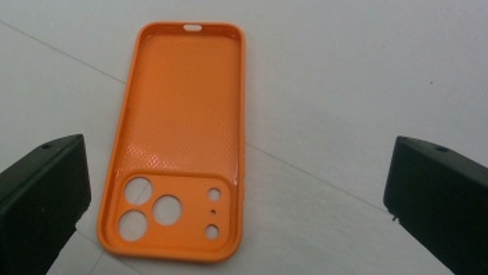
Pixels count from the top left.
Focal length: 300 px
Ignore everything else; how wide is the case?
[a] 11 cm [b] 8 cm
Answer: b
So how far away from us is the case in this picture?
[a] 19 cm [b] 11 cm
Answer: a
